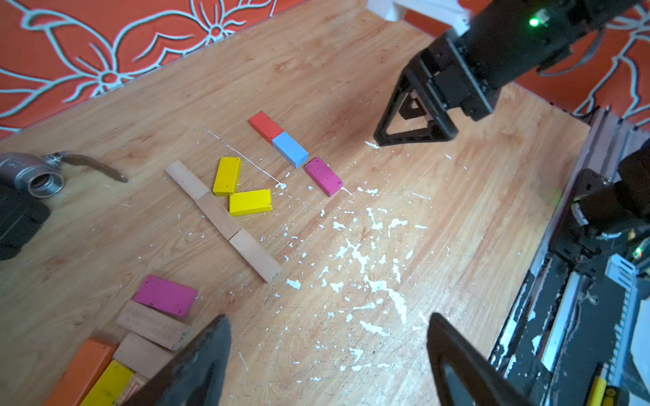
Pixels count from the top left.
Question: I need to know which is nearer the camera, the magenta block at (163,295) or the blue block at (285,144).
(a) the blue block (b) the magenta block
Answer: (b)

